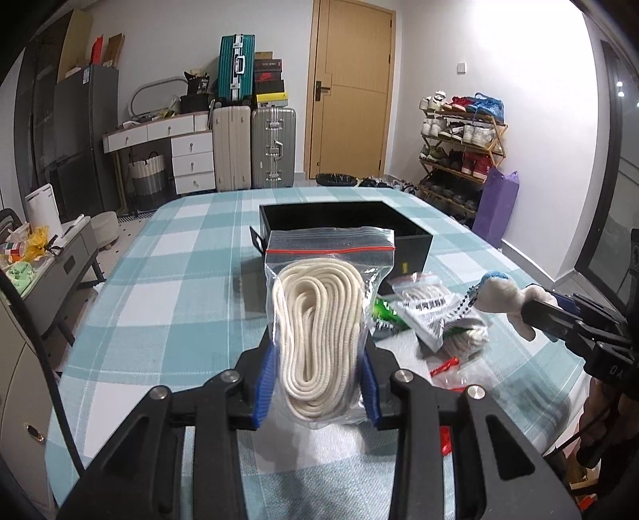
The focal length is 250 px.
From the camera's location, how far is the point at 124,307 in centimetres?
21.7

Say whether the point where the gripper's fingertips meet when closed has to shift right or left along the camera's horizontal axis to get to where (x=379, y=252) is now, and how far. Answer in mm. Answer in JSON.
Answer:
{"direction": "right", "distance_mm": 33}

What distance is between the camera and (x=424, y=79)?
5.390 feet

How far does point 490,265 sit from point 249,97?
1948 mm

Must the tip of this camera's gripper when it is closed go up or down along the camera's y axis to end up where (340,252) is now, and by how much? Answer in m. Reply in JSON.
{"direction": "up", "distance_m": 0.042}

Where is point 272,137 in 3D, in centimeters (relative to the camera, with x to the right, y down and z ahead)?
(-35.1, -98.0, 167.9)

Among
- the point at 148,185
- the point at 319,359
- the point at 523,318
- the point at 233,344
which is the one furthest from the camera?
the point at 148,185

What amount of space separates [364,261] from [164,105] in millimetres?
2162

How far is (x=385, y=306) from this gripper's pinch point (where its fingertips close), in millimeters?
123

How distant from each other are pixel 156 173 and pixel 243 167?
0.749 m

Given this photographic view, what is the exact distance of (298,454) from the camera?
0.127 metres

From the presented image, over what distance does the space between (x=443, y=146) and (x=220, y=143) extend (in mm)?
1746

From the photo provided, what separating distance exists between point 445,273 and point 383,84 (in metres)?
2.628

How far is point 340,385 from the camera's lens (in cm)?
9.2

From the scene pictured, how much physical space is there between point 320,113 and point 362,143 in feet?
1.877

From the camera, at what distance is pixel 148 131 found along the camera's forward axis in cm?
133.5

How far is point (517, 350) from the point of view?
19.9 centimetres

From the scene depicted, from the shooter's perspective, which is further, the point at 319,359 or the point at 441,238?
the point at 441,238

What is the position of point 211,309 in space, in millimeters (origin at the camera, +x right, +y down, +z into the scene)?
(-112, 45, 237)

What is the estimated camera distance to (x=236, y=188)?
6.063ft

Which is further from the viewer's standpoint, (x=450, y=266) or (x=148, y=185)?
(x=148, y=185)

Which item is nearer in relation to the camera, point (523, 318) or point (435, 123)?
point (523, 318)

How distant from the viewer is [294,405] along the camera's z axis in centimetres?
9.0

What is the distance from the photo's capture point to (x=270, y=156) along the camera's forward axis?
175.7cm

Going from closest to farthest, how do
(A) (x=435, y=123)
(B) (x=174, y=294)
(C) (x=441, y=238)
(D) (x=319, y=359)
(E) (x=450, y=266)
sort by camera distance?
(D) (x=319, y=359)
(B) (x=174, y=294)
(E) (x=450, y=266)
(C) (x=441, y=238)
(A) (x=435, y=123)

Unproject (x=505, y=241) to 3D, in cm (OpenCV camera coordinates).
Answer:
(126.4, -16.5, 130.0)

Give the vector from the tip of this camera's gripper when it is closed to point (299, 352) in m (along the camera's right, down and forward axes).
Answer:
(-0.008, 0.002, -0.030)
